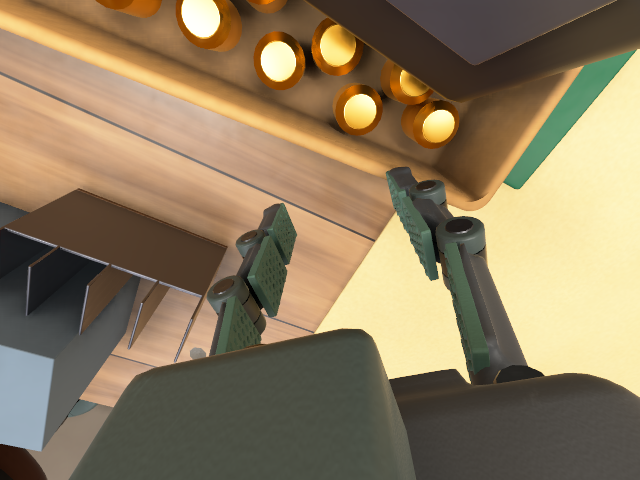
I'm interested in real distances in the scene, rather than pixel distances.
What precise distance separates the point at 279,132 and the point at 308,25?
0.100m

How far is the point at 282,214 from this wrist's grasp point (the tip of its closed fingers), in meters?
0.035

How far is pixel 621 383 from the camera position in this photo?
426mm

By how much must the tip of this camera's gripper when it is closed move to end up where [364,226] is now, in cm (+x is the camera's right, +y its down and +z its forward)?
(3.3, -0.2, 13.3)

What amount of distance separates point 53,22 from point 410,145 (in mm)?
233

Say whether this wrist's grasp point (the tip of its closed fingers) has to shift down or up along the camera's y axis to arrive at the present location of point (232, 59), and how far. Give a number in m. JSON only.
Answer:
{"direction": "up", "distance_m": 0.117}

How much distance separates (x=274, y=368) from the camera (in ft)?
0.104

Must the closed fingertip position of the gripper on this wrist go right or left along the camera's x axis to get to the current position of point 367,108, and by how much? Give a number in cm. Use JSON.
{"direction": "right", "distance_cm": 2.0}

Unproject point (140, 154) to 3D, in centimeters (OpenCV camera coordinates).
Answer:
(-15.4, -7.4, 26.6)

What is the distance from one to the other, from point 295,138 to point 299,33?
9.8 centimetres

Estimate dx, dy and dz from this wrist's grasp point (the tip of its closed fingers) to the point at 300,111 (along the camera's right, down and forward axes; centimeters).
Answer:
(-2.5, -8.5, 6.0)

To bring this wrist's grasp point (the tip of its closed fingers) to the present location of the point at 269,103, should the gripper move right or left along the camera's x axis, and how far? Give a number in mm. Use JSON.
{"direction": "left", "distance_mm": 45}

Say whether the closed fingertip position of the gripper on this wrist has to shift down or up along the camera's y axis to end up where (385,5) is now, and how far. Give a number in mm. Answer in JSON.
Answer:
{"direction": "up", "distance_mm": 89}

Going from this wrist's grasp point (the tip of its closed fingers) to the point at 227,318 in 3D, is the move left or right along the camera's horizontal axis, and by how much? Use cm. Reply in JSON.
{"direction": "left", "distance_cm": 4.3}

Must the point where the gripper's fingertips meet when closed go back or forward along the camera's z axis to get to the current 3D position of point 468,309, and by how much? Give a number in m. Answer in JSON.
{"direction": "back", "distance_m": 0.093}

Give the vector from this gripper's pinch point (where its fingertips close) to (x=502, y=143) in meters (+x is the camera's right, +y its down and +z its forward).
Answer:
(0.098, -0.046, 0.013)

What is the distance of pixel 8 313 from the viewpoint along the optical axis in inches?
8.25

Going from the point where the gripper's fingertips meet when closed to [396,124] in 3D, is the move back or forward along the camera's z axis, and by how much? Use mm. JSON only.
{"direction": "forward", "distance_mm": 71}

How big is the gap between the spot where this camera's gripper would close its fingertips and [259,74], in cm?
10.7

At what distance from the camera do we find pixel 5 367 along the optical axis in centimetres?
20.2
